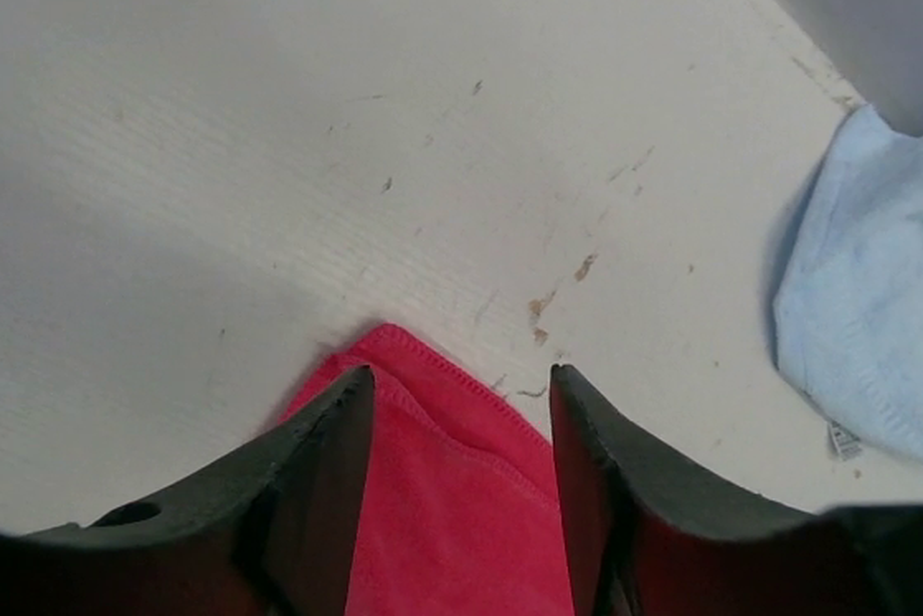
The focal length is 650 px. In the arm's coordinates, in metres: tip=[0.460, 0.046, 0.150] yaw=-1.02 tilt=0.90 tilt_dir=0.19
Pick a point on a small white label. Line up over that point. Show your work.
Small white label: at (846, 440)
Where the gripper would land: (343, 319)
Gap right in the image: about 0.319 m
Gap up in the image: about -0.089 m
Image right, in the arm's axes = (cos(yaw), sin(yaw)) = (cos(-1.02), sin(-1.02)) = (0.523, -0.852)
Image up, in the arm's axes = (-sin(yaw), cos(yaw)) = (0.852, 0.523)
Move = gap right * image right + gap up * image up = 0.319 * (0.523, -0.852) + (-0.089) * (0.852, 0.523) = (0.091, -0.318) m
New position = tip + move = (0.460, 0.046) + (0.091, -0.318) = (0.551, -0.272) m
Distance to move = sqrt(0.091^2 + (-0.318)^2) = 0.331 m
Lined up to begin with (within 0.02 m)? 0.331 >= 0.02, so no
